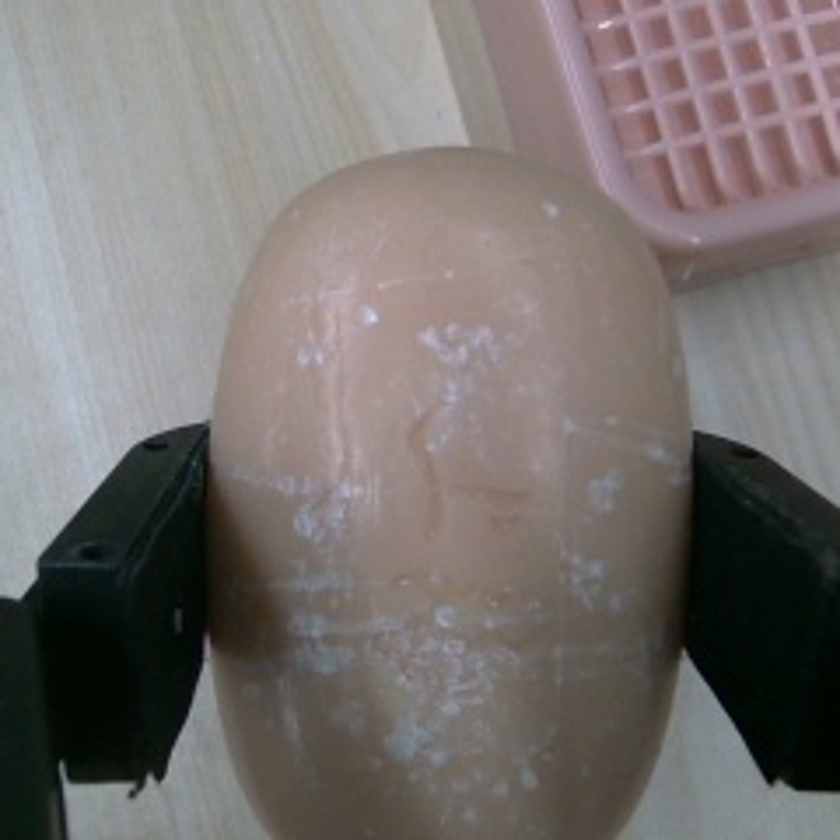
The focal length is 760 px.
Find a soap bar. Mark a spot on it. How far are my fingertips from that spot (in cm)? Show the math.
Where the fingertips would meet: pixel (422, 478), depth ~ 11.2 cm
Soap bar: pixel (449, 502), depth ~ 6.8 cm
Ahead = object depth - fingertip depth = 6.8 - 11.2 = -4.4 cm
Right of the fingertips ~ -0.1 cm
Down from the fingertips ~ -0.1 cm
Straight-line distance = sqrt(ahead**2 + right**2 + down**2) = sqrt((-4.4)**2 + (-0.1)**2 + (-0.1)**2) = 4.4 cm
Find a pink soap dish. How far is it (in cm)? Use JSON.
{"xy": [768, 120], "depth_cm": 15.4}
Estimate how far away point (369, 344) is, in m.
0.07
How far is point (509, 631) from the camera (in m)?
0.07
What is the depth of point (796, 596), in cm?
6.5
